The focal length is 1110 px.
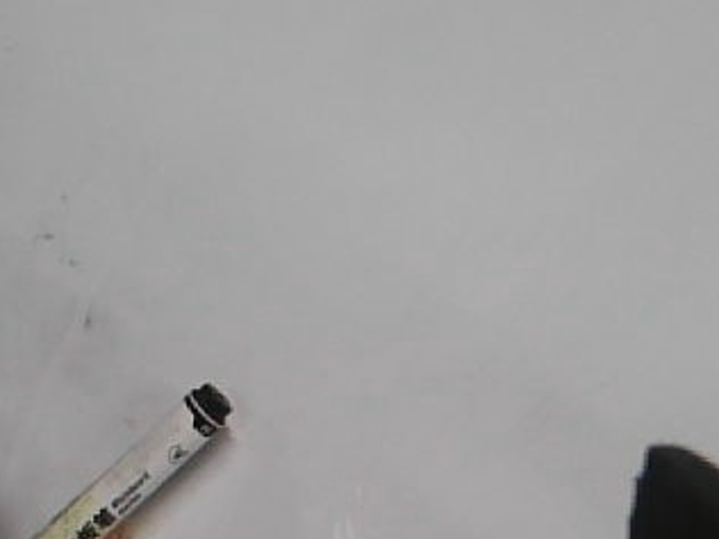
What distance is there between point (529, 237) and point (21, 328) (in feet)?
0.685

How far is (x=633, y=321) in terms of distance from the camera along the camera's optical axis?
330 millimetres

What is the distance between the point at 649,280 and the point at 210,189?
173 millimetres

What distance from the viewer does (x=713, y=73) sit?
13.87 inches

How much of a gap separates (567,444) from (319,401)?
0.083m

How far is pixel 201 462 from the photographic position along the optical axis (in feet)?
1.229

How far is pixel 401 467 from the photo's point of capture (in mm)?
342

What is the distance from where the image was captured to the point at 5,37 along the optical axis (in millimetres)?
530

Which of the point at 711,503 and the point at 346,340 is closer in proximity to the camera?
the point at 711,503

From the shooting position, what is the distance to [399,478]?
341mm

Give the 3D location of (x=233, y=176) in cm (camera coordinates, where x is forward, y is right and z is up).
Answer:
(42.4, -4.8, 3.6)

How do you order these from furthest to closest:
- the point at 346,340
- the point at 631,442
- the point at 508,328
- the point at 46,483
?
the point at 46,483 > the point at 346,340 > the point at 508,328 > the point at 631,442

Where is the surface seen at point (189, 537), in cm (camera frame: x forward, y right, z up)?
(36.4, -5.5, -8.7)

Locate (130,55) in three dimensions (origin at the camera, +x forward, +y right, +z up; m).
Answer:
(0.482, -0.101, 0.094)

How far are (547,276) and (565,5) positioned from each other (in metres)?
0.102

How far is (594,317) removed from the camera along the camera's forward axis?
336 millimetres

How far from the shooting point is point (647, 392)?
1.048 ft

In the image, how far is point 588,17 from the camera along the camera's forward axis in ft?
1.252

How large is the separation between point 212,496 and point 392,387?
7.1 centimetres

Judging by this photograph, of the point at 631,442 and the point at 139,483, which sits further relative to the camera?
the point at 139,483

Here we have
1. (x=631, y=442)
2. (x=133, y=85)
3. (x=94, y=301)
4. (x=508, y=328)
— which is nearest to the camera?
(x=631, y=442)

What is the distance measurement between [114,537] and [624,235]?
18.9 cm

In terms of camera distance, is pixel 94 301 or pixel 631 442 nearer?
pixel 631 442
